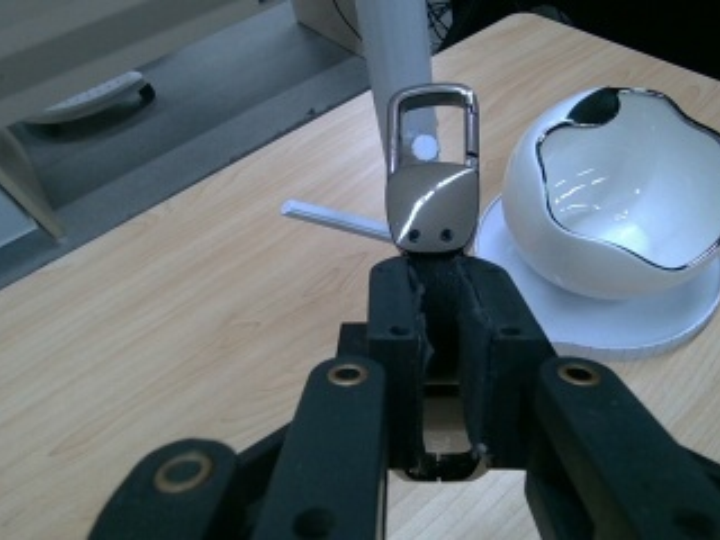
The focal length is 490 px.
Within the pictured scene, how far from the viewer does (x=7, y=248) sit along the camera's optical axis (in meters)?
1.378

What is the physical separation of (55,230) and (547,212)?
148.2cm

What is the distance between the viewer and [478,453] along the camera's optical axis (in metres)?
0.085

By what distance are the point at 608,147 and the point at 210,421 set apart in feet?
1.064

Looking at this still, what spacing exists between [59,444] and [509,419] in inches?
13.80

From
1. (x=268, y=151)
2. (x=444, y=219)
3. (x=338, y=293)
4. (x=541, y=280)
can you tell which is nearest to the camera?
(x=444, y=219)

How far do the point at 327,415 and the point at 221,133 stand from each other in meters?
1.667

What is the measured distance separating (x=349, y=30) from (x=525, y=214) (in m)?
1.687

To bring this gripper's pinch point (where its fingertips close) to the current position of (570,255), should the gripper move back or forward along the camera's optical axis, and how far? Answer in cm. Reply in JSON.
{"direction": "forward", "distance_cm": 15.3}

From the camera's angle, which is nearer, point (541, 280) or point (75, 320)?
point (541, 280)

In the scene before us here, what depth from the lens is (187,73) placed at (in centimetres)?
189.6

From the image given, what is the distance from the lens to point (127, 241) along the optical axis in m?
0.449

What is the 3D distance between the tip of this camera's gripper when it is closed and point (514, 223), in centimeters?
20.8

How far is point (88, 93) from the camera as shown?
1679 mm

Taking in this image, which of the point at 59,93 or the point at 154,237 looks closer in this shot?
the point at 154,237

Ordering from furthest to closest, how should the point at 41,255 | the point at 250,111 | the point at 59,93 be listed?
the point at 250,111
the point at 41,255
the point at 59,93

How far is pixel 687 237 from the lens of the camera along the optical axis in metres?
0.293

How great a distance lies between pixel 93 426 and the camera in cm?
33.8

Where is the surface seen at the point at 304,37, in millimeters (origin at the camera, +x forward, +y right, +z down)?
(1923, -214, -914)

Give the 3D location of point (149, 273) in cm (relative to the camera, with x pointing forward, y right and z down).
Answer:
(42.0, -17.6, 0.3)

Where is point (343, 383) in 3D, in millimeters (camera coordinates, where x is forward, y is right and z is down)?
(71, -2, 17)

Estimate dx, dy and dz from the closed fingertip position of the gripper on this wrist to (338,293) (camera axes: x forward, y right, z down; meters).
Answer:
(0.259, -0.031, 0.010)

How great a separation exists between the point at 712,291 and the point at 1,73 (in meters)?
1.448

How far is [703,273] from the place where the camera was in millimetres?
312

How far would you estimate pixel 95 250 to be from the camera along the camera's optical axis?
449 mm

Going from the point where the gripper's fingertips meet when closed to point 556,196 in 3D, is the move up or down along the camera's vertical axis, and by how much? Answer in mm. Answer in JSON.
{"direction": "up", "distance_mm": 60}

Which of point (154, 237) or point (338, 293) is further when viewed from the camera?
point (154, 237)
